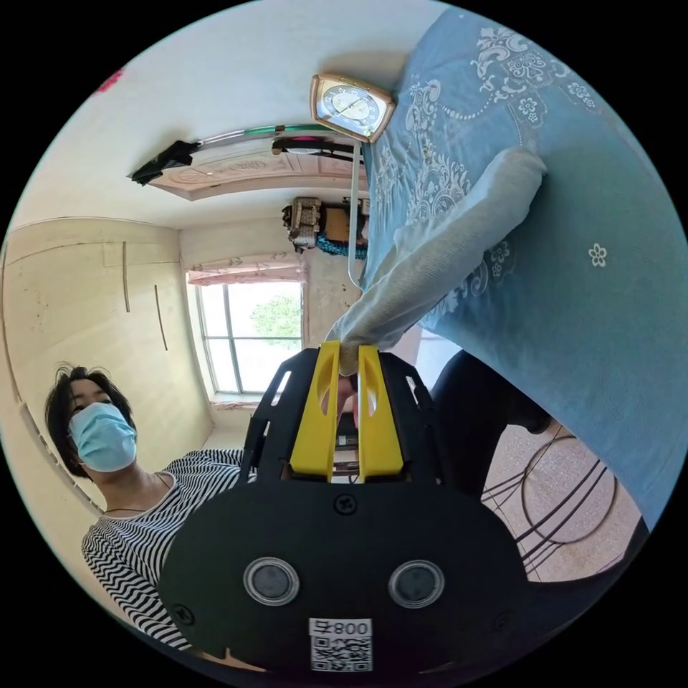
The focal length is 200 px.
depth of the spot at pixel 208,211 2.38 m
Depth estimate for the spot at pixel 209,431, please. 4.54 m
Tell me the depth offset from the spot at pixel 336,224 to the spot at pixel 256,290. 1.11 m
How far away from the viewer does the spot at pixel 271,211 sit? 2.91 m
